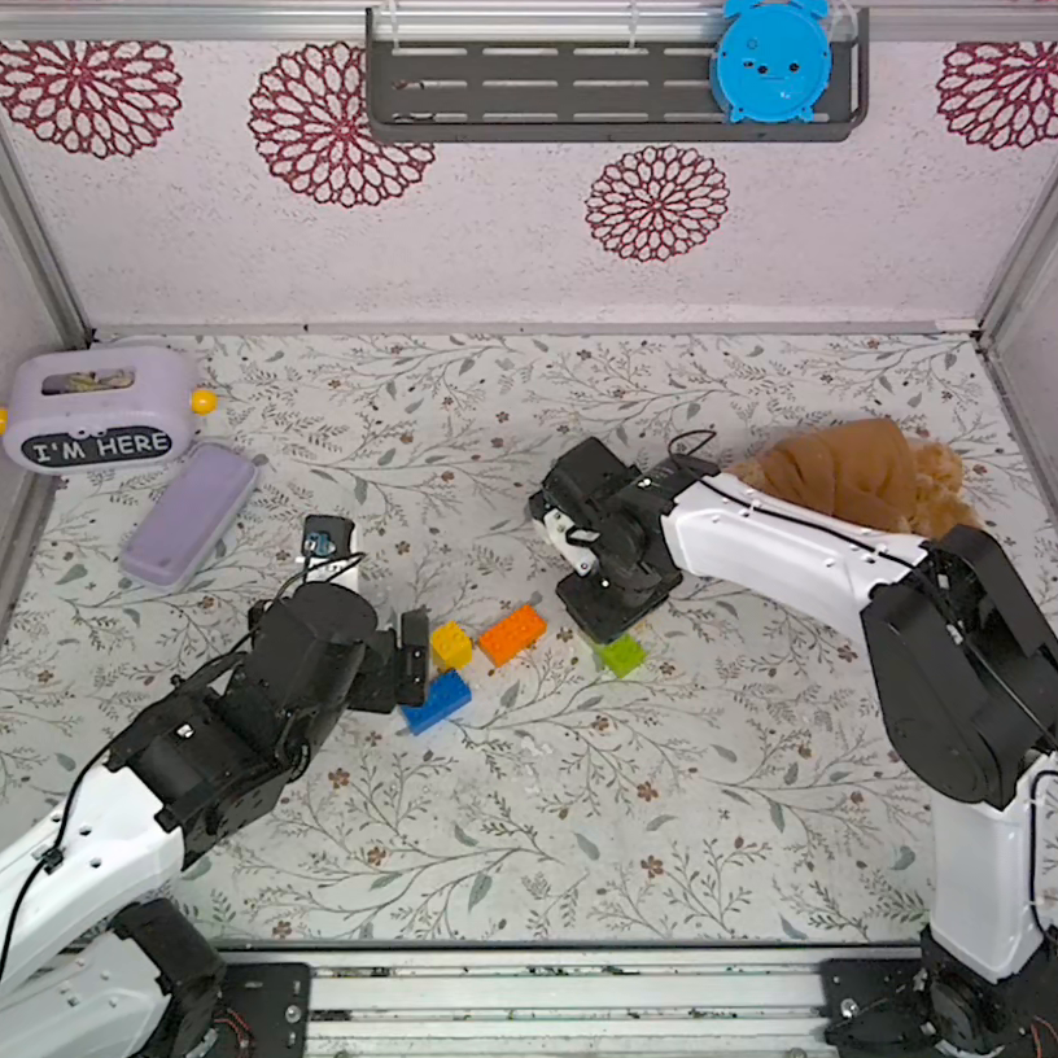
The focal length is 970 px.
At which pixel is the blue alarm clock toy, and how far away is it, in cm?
(770, 53), 90.4 cm
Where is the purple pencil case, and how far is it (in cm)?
(178, 532), 101.1 cm
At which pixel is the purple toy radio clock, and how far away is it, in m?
(116, 406), 1.040 m
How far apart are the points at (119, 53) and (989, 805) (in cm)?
99.4
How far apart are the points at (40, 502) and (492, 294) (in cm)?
59.6
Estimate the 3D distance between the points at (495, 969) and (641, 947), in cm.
12.2
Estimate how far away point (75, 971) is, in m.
0.610
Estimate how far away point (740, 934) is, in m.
0.799
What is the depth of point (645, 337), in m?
1.243
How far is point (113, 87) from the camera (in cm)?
101.5
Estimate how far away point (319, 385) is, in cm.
118.6
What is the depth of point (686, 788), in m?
0.874
